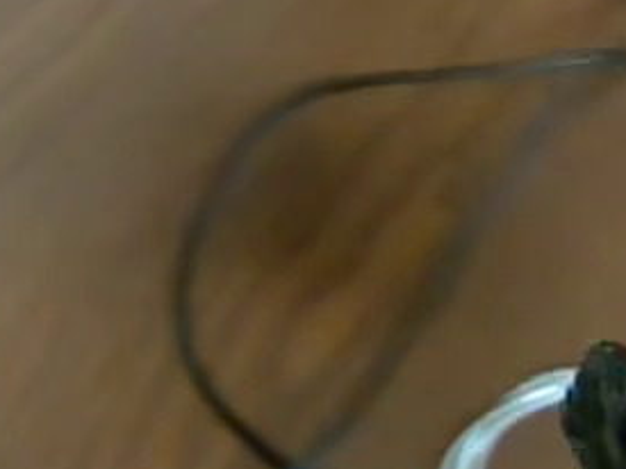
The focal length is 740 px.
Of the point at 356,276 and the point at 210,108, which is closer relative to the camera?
the point at 356,276

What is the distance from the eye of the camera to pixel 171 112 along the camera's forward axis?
0.377 metres

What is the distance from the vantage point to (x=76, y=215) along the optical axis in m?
0.364

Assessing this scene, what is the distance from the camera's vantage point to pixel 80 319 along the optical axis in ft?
1.116

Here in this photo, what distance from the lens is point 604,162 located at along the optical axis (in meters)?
0.318

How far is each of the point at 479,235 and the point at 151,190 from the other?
154 millimetres

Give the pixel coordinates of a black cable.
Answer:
[185,294]

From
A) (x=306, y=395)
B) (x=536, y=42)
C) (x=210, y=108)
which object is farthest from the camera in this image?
(x=210, y=108)

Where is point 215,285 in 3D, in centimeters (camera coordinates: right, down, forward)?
(-4.5, 2.3, 33.3)

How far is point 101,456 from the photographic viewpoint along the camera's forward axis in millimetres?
312

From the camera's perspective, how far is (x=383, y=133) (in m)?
0.344

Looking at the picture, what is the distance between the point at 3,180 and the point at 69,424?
0.470 ft

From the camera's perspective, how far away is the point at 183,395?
0.316m

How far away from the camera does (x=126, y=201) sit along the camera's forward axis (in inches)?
14.22

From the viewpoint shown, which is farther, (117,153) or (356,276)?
(117,153)

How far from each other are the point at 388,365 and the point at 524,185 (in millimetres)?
93

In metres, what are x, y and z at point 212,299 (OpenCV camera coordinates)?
(-0.045, 0.029, 0.330)

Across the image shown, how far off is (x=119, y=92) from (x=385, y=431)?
222 mm
